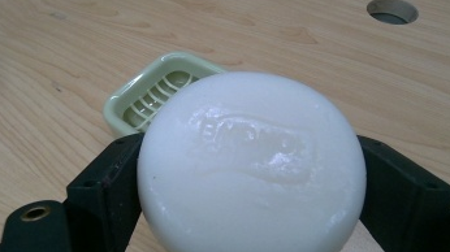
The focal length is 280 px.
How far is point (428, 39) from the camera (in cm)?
26.5
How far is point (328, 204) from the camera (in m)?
0.070
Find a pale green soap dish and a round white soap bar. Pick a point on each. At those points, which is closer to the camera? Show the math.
Pale green soap dish: at (134, 104), depth ≈ 21.1 cm
Round white soap bar: at (252, 174), depth ≈ 7.3 cm
Compare the depths: 7.3 < 21.1
Answer: round white soap bar
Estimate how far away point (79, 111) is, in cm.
23.9
